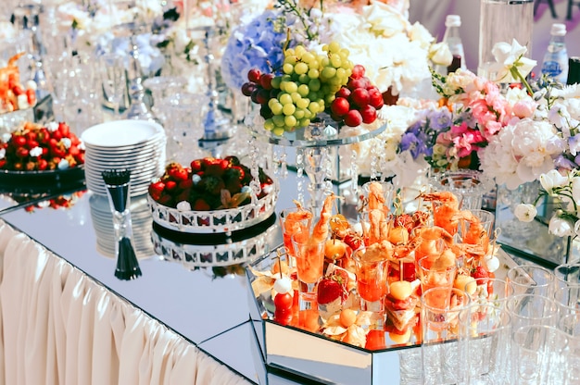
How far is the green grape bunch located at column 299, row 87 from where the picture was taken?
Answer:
That's 206.5 centimetres.
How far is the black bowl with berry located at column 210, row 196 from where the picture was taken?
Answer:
That's 227.6 centimetres.
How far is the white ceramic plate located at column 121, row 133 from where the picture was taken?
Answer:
That's 258.9 centimetres.
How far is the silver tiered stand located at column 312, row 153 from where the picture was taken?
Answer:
That's 218.5 centimetres.
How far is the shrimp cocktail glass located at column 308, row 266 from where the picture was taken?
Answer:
That's 186.6 centimetres.
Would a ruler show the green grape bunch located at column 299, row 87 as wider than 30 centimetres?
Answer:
No
